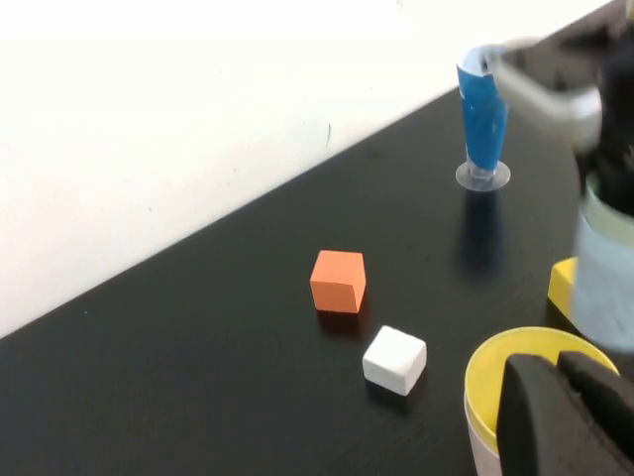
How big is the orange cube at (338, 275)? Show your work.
Real size ≈ 5.0 cm
Endpoints: (336, 312), (340, 251)
Apparent size = √((340 − 336)² + (312 − 251)²) = 61 px
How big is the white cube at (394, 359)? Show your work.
Real size ≈ 4.1 cm
Endpoints: (381, 386), (407, 334)
Apparent size = √((407 − 381)² + (386 − 334)²) = 58 px
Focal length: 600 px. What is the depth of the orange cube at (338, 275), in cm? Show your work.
Distance from the camera = focal length × real size ÷ apparent size = 600 × 5.0 ÷ 61 = 49.2 cm
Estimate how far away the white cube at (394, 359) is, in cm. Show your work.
Distance from the camera = focal length × real size ÷ apparent size = 600 × 4.1 ÷ 58 = 42.4 cm
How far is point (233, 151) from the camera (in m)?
0.61
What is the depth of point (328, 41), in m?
0.61
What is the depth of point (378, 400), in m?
0.43
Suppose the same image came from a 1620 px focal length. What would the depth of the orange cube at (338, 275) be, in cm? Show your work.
Distance from the camera = focal length × real size ÷ apparent size = 1620 × 5.0 ÷ 61 = 132.8 cm
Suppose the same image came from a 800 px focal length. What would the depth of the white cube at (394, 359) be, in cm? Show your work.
Distance from the camera = focal length × real size ÷ apparent size = 800 × 4.1 ÷ 58 = 56.6 cm
